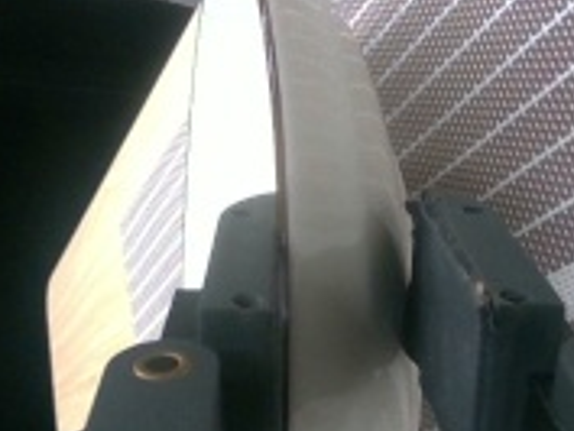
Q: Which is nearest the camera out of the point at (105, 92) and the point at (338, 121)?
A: point at (338, 121)
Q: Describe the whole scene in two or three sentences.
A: Two dark gripper jaws reach up from the bottom of the view, with a smooth grey-beige object with a curved edge between them. To the right is a brownish dotted surface crossed by pale diagonal lines. On the left are a bright white area, a pale wood-coloured surface and a very dark region.
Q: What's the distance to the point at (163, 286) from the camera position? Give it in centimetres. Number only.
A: 37.6
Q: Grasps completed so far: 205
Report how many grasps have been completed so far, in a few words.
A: 205 grasps
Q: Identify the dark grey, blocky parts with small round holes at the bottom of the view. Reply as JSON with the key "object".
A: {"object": "gripper jaws"}
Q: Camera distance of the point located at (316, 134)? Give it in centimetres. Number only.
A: 9.6
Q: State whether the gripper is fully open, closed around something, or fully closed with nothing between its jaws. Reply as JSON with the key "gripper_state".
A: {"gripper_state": "closed around something"}
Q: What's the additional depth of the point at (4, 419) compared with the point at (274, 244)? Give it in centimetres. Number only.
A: 125.2
